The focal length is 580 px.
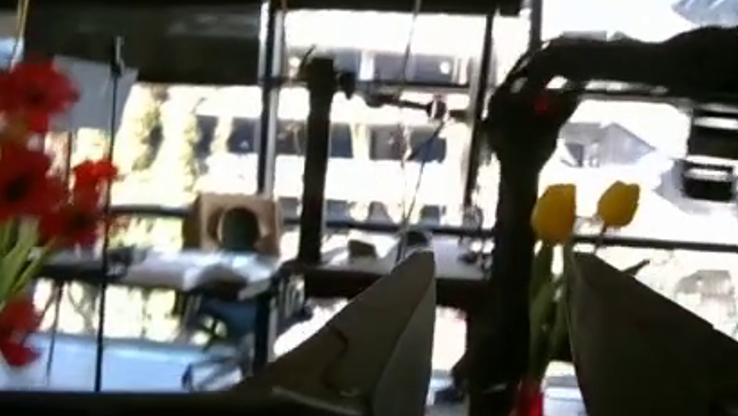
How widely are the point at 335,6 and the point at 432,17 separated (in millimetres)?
564

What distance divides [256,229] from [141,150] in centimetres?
100.2

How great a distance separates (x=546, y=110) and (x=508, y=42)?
2779mm

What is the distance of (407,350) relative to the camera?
0.244 ft

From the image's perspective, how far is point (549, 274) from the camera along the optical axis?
0.575 meters

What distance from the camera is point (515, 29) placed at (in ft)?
10.236

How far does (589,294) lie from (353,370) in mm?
42

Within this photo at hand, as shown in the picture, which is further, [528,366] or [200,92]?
[200,92]

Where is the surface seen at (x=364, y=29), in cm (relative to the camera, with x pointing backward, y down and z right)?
(-332.3, -102.1, -2.0)

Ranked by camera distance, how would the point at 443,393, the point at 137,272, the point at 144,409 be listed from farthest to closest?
the point at 137,272 > the point at 443,393 > the point at 144,409

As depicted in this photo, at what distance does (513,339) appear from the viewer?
590 mm

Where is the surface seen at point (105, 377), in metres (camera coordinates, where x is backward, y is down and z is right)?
(-3.223, 0.854, -1.320)

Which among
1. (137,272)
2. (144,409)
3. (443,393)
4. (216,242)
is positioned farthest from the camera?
(216,242)

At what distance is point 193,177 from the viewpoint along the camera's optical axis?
11.965ft

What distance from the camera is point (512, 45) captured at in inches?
123.43

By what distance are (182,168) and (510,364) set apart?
10.944ft

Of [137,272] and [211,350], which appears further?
[211,350]

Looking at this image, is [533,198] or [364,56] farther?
[364,56]

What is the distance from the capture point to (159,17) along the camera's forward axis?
3598mm

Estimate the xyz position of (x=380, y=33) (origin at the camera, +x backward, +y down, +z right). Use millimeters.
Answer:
(-3301, -997, 71)

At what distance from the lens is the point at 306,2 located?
11.052 ft

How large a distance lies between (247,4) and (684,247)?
112.50 inches

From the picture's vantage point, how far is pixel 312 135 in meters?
1.106
